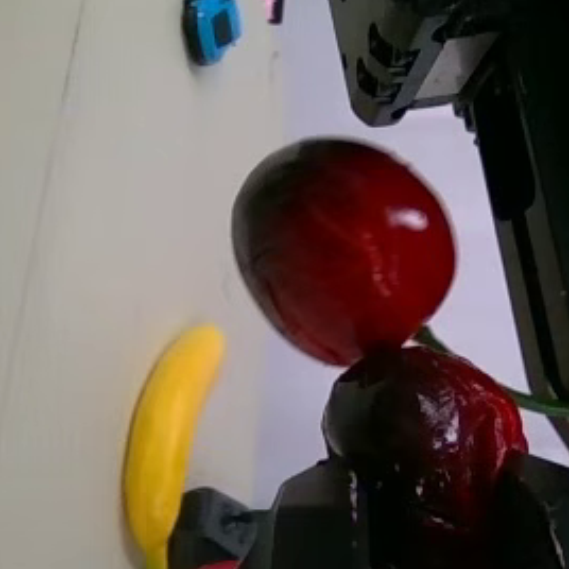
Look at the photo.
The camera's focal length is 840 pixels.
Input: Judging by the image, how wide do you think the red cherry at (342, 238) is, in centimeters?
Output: 2.7 cm.
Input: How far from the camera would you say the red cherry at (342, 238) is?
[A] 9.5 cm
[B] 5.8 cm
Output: A
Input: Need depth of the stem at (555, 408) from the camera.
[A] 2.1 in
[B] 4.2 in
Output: B
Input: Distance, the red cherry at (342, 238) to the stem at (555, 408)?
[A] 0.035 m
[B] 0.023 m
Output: A
